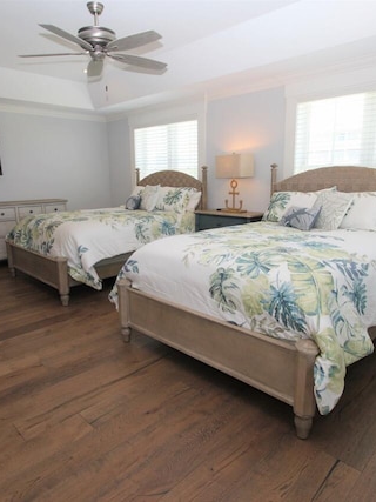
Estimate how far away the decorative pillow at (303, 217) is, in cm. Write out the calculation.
Endpoints: (279, 222), (321, 205)
Physical size ≈ 40.4 cm
Apparent size = sqrt((321 - 279)^2 + (222 - 205)^2) = 45 px
Focal length ≈ 350 px
Depth = focal length * physical size / apparent size = 350 * 40.4 / 45 = 314.2 cm
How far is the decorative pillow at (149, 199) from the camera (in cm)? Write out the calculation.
Endpoints: (152, 185), (146, 210)
Physical size ≈ 35.8 cm
Apparent size = sqrt((152 - 146)^2 + (210 - 185)^2) = 26 px
Depth = focal length * physical size / apparent size = 350 * 35.8 / 26 = 481.9 cm
